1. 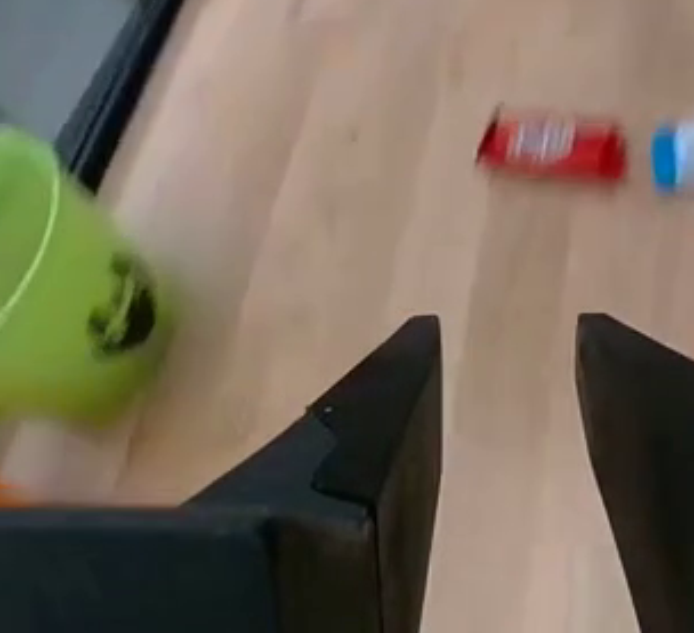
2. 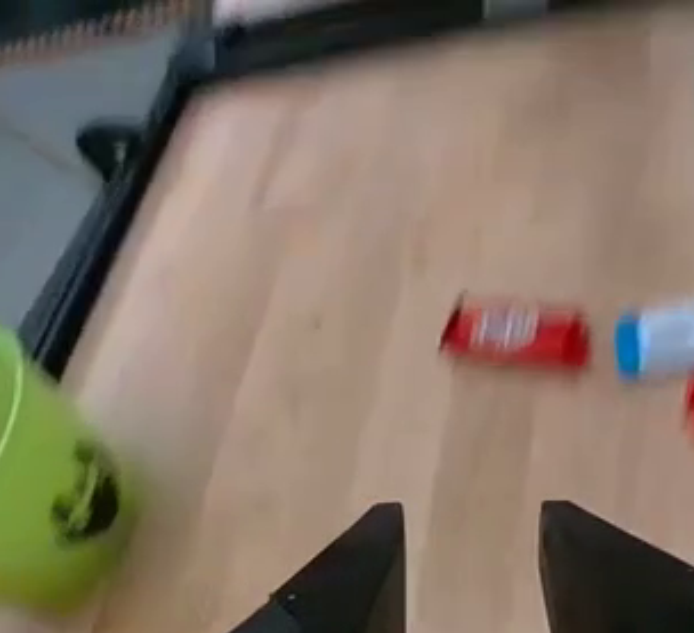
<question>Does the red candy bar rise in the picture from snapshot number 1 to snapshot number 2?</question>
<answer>no</answer>
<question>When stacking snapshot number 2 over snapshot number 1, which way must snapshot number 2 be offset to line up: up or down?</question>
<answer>up</answer>
